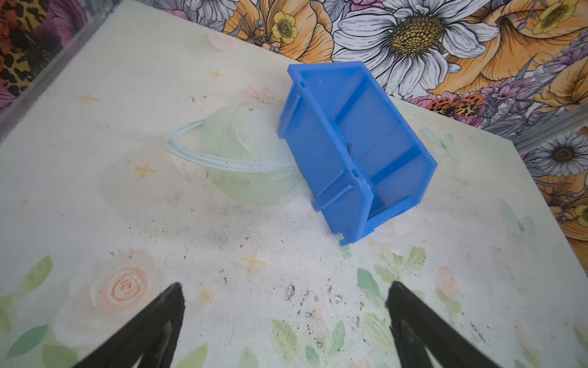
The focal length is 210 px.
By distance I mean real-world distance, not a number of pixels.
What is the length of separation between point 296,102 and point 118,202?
0.258 m

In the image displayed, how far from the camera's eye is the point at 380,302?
0.312m

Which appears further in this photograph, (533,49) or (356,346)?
(533,49)

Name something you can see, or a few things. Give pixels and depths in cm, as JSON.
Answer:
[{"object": "printed planet", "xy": [235, 152], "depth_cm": 33.1}]

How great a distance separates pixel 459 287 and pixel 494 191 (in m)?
0.303

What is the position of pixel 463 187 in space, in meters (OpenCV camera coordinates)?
(0.391, 0.006, 0.497)

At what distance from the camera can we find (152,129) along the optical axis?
0.300m

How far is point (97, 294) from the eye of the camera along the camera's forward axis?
0.210 metres

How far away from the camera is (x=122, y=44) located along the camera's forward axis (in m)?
0.343

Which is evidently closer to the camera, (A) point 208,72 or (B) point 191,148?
(B) point 191,148

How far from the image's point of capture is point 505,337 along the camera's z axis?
1.188ft

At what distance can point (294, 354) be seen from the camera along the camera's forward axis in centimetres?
24.9

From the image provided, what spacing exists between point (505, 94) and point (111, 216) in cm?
89.2

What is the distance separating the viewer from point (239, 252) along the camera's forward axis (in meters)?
0.273

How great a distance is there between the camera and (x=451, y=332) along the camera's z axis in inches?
2.73

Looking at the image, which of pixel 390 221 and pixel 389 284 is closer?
pixel 389 284

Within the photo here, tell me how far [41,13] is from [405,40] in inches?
26.18

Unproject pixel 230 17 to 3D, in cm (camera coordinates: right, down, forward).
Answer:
(-14.0, -34.0, 44.1)
